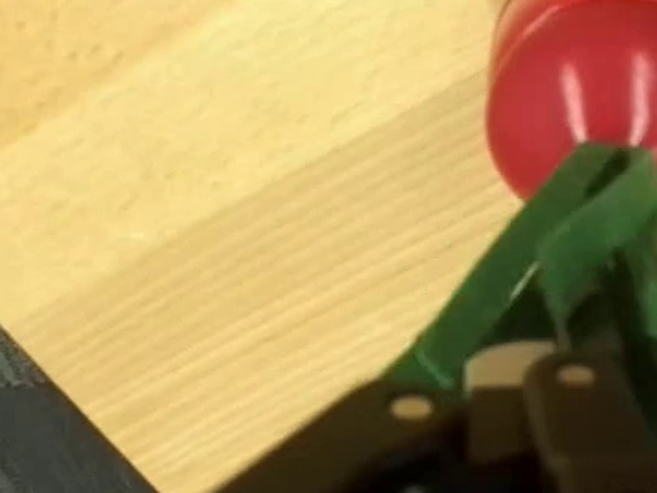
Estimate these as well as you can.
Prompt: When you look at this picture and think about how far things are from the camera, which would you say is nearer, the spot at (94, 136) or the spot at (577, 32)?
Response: spot at (577, 32)

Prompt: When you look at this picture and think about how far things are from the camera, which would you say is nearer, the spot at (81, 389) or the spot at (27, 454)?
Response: spot at (81, 389)

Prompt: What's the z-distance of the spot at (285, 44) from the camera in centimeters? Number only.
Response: 26.3

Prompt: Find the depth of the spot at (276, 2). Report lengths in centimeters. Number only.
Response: 25.8

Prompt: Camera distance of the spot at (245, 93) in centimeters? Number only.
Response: 27.3

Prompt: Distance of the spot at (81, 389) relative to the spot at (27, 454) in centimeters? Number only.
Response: 151.6

